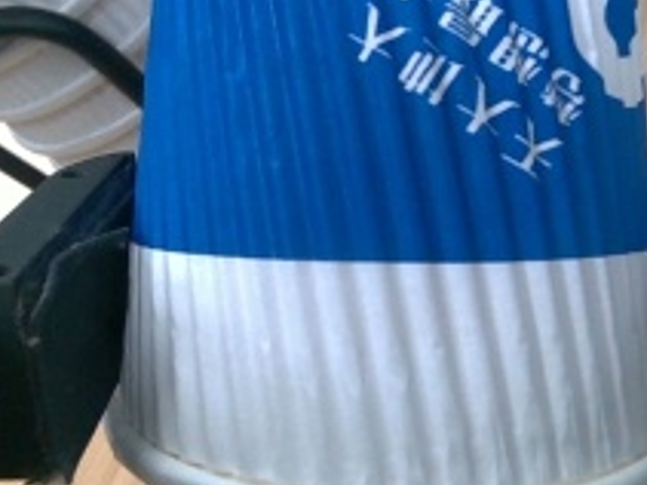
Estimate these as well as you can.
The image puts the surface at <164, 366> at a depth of 0.074 metres.
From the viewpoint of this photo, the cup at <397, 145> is 0.062 metres away.
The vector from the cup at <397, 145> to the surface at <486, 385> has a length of 0.025 metres.
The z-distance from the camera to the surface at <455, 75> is 0.060 metres.
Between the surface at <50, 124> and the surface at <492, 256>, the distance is 0.131 metres.
